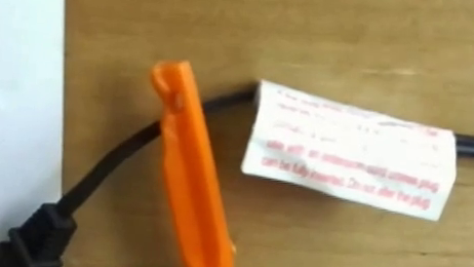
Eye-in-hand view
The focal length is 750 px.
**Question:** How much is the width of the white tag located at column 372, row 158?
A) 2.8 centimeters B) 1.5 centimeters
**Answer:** A)

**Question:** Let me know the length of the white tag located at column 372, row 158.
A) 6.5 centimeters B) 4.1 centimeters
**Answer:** A)

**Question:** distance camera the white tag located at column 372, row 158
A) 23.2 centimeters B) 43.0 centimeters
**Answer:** A)

